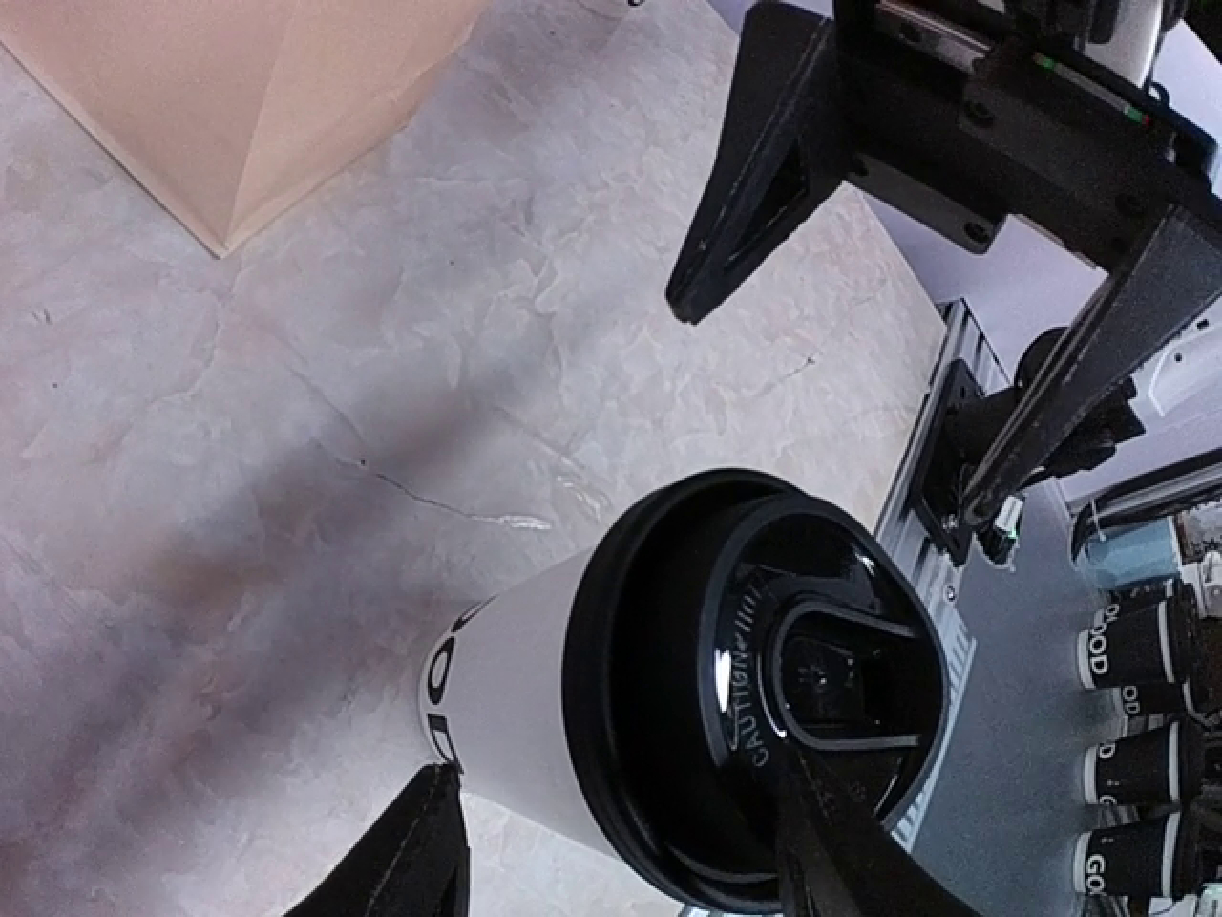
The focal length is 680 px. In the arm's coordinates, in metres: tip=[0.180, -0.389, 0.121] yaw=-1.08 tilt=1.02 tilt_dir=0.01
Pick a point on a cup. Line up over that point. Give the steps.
Cup: pixel (625, 698)
Where the gripper would land: (621, 793)
Offset right in the image ~ 0.001 m
Offset up in the image ~ 0.015 m
Image right, in the arm's axes = (cos(yaw), sin(yaw)) = (cos(-1.08), sin(-1.08)) = (0.471, -0.882)
Image up, in the arm's axes = (-sin(yaw), cos(yaw)) = (0.882, 0.471)
Move = offset right * image right + offset up * image up = 0.001 * (0.471, -0.882) + 0.015 * (0.882, 0.471) = (0.014, 0.006) m
New position = tip + move = (0.180, -0.389) + (0.014, 0.006) = (0.194, -0.383) m
Length of the move = sqrt(0.014**2 + 0.006**2) = 0.015 m
Lined up before moving (within 0.02 m)? 0.015 < 0.02, so yes
